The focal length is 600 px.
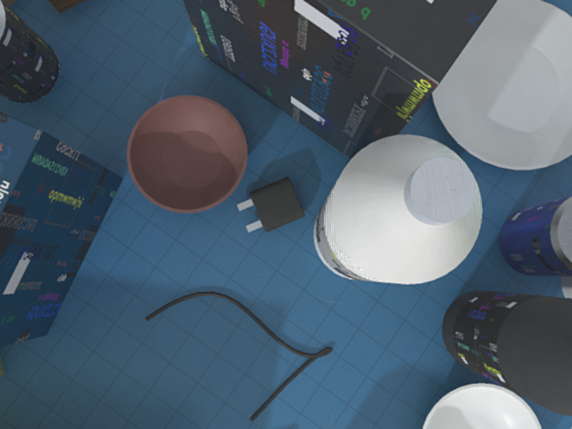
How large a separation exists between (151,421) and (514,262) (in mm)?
369

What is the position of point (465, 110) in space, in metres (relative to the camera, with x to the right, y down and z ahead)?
(0.176, -0.103, 0.587)

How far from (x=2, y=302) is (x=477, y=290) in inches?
16.17

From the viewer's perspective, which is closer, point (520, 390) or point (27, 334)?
point (520, 390)

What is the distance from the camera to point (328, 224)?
1.267 feet

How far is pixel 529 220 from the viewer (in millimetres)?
511

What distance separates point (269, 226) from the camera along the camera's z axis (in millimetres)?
565

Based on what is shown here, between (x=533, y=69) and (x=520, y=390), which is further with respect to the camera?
(x=533, y=69)

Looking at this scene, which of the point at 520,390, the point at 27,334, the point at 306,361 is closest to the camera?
the point at 520,390

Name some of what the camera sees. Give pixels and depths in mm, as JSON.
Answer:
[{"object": "bottle", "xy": [399, 213], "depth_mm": 298}, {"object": "bowl", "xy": [186, 154], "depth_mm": 584}]

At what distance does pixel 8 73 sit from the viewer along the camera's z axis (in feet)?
1.700

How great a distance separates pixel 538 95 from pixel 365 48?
0.330 m

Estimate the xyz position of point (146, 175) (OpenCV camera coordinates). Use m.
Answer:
(-0.130, -0.036, 0.568)

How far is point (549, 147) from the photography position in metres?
0.575

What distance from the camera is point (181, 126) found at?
1.915 feet

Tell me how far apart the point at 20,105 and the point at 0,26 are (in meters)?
0.128

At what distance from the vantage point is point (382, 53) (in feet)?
1.071

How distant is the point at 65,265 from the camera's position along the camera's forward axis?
1.761 feet
